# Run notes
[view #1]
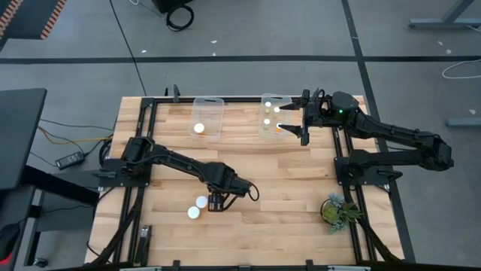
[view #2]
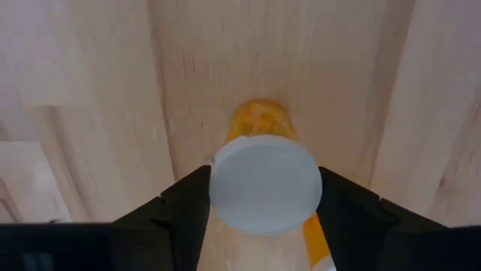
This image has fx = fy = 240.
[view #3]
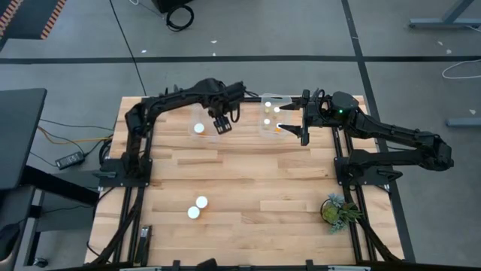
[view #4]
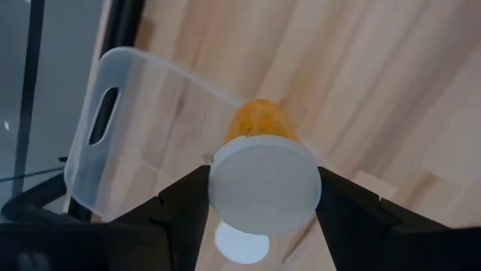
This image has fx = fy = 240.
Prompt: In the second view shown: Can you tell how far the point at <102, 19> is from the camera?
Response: 13.7cm

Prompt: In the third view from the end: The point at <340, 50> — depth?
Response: 13.8cm

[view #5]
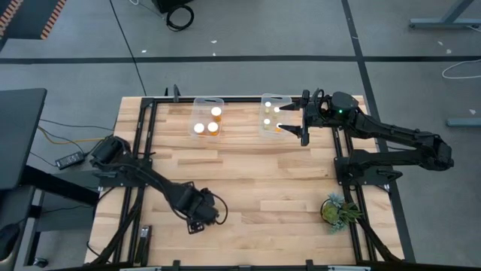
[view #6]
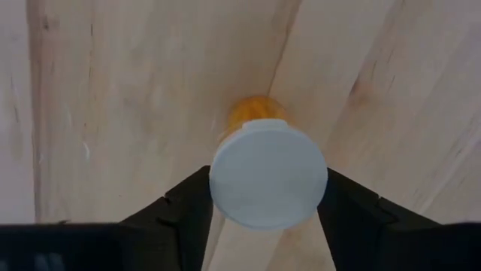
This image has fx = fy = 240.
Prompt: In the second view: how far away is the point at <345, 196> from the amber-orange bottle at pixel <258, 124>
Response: 6.1cm

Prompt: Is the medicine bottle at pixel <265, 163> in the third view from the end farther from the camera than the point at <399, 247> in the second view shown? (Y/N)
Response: Y

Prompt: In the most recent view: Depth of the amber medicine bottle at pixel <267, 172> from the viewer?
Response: 9.6cm

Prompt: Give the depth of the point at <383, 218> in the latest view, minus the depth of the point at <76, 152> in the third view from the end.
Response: -13.4cm

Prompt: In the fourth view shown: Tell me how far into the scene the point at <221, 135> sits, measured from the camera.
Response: 24.8cm

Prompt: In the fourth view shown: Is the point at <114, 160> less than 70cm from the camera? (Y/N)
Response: Y

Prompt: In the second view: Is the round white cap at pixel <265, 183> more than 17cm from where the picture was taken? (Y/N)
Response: N

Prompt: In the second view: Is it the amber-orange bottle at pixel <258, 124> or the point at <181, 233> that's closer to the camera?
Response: the point at <181, 233>

